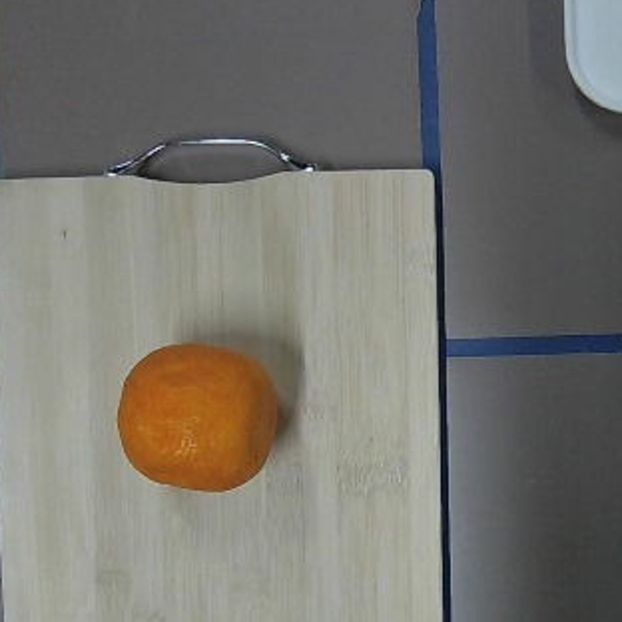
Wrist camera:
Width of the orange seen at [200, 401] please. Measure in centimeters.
7.5
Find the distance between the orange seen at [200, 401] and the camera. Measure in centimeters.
42.9
